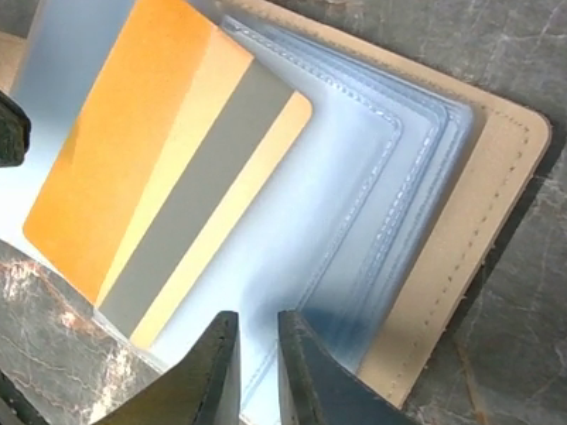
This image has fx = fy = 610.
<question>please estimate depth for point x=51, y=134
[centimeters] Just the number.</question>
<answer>18.8</answer>
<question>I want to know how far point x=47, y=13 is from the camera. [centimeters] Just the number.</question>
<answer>19.2</answer>
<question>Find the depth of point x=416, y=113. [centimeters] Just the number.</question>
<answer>13.5</answer>
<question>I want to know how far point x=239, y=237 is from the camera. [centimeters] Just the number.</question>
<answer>15.6</answer>
